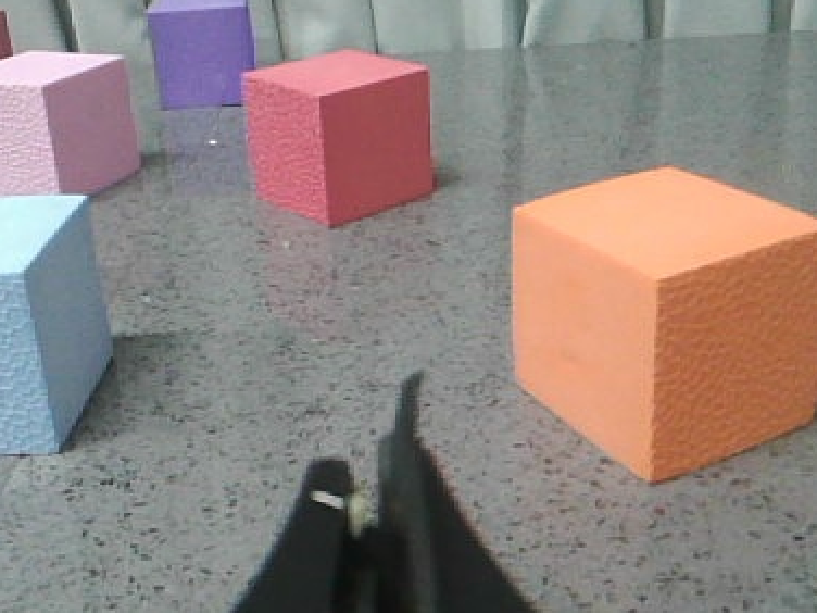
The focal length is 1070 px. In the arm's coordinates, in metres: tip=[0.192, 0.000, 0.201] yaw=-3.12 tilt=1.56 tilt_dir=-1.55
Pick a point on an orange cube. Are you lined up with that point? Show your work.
Orange cube: pixel (670, 314)
Where the gripper would land if it went straight down: below the picture
Offset right in the picture: about 0.068 m
Offset up in the picture: about 0.141 m
Picture right, in the arm's axes = (cos(yaw), sin(yaw)) = (cos(-3.12), sin(-3.12)) = (-1.000, -0.022)
Picture up, in the arm's axes = (-sin(yaw), cos(yaw)) = (0.022, -1.000)
Move = offset right * picture right + offset up * picture up = 0.068 * (-1.000, -0.022) + 0.141 * (0.022, -1.000) = (-0.065, -0.142) m
Target = tip + move = (0.192, 0.000) + (-0.065, -0.142) = (0.127, -0.142) m
Length of the move = sqrt((-0.065)^2 + (-0.142)^2) = 0.156 m
Lined up (within 0.02 m)? 0.156 >= 0.02, so no
